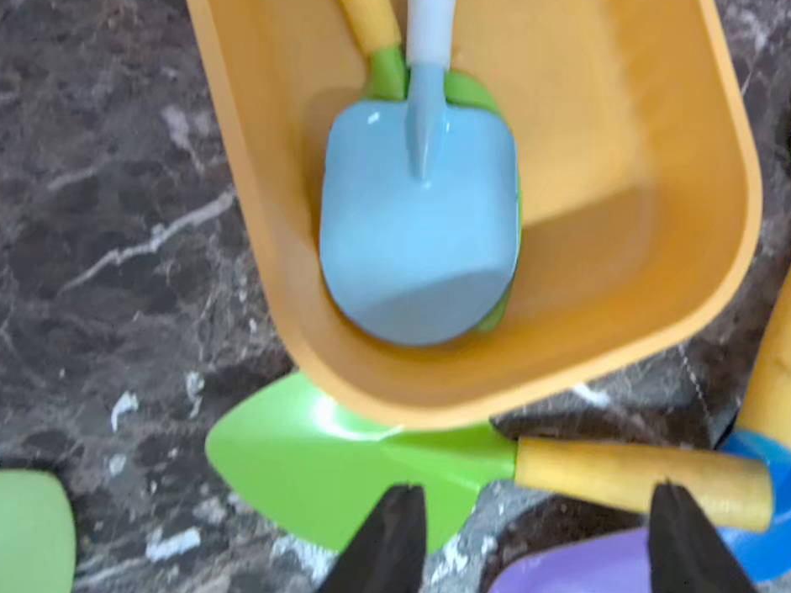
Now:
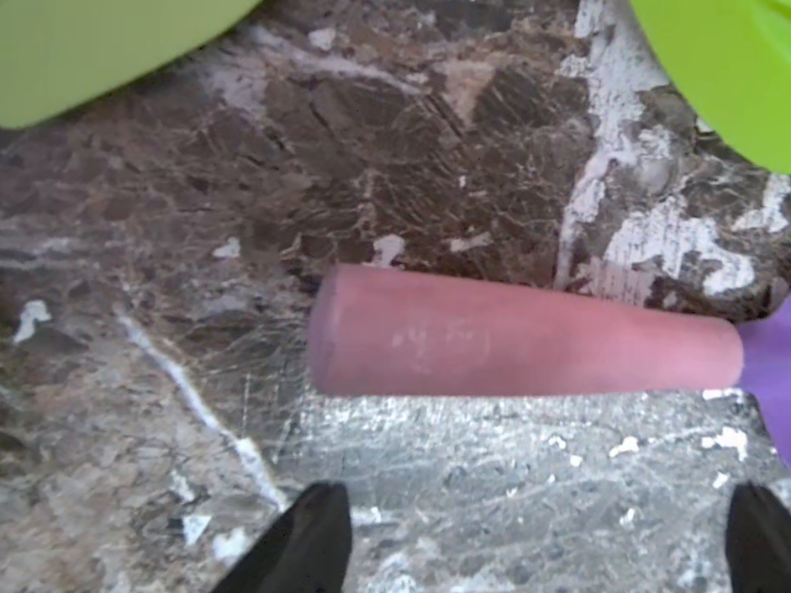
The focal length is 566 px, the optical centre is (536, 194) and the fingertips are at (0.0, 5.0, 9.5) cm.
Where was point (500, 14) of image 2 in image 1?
[220, 542]
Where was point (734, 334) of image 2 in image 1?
out of view
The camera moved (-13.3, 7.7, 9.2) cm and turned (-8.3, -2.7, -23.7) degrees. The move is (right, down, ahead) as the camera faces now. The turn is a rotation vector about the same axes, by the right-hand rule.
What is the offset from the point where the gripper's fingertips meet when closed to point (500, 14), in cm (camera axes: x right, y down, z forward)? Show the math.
Same point in image 1: (220, 542)
Lens distortion: small
Without the rotation = (220, 542) rotated by (8.3, 2.7, 23.7) degrees = (183, 298)
Disparity in x = 183 - 500 = -317 px
Pixels from centre = 183 - 536 = -353 px
Depth = (focal length * move right - pixels from centre * move ahead) / disparity = (566 * (-13.3) - (-353) * 9.2) / (-317) = (-7527.8 - (-3247.6)) / (-317) = -4280.2 / (-317) = 13.5 cm
Right of the camera ≈ -0.8 cm
Down from the camera ≈ -4.0 cm
From the fingertips = (right, down, depth) - fingertips = (-0.8, -4.0, 13.5) - (0.0, 5.0, 9.5) = (-0.8, -9.0, 4.0) cm
Between the fingers? no
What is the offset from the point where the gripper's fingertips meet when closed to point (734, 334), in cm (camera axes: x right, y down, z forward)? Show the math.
Same point in image 1: out of view, so can't triangulate
Depth ≈ 14.4 cm
Right of the camera ≈ 5.1 cm
Down from the camera ≈ 3.3 cm
From the fingertips = (right, down, depth) - fingertips = (5.1, 3.3, 14.4) - (0.0, 5.0, 9.5) = (5.1, -1.7, 4.9) cm
Between the fingers? no
